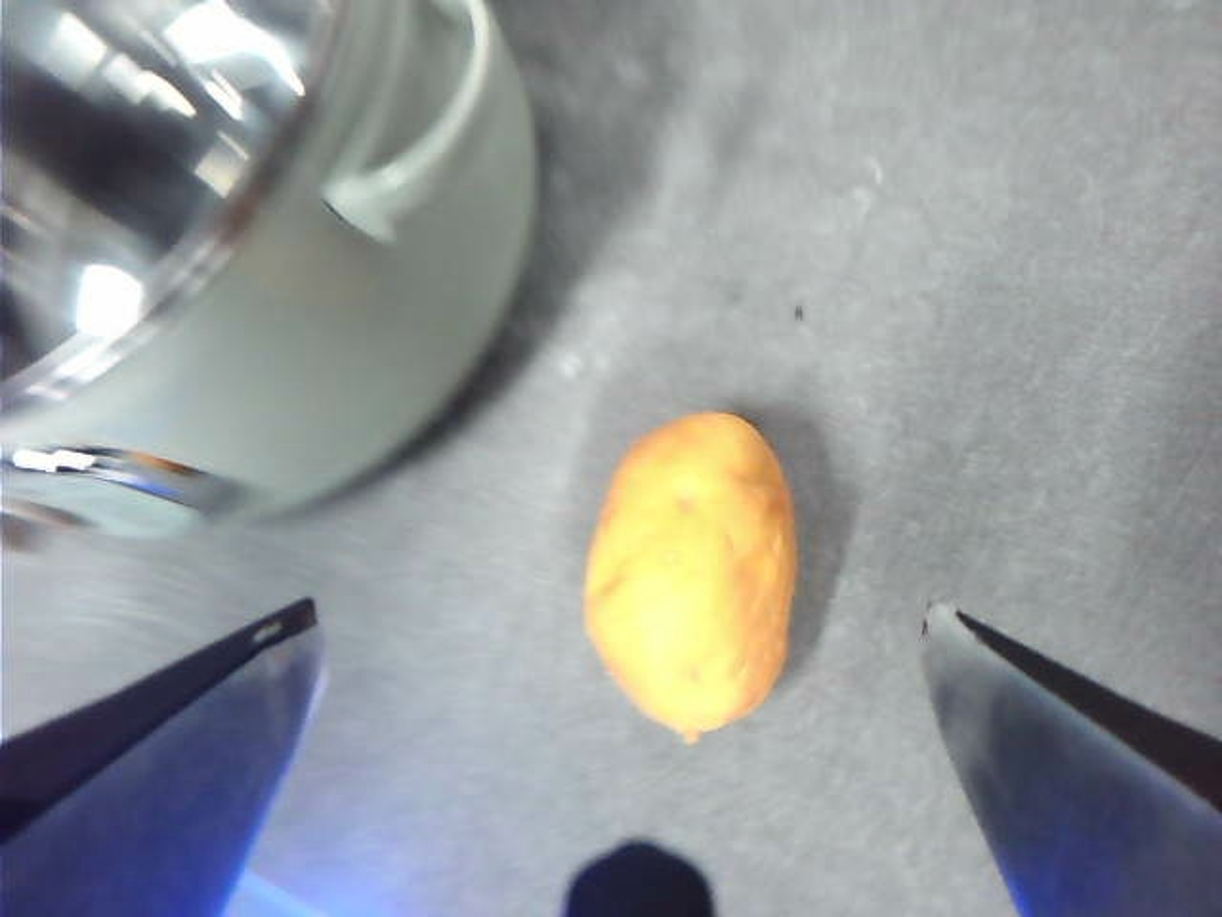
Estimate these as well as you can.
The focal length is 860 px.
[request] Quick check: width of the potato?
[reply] 62 millimetres
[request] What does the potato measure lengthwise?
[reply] 94 millimetres
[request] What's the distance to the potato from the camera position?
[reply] 235 millimetres
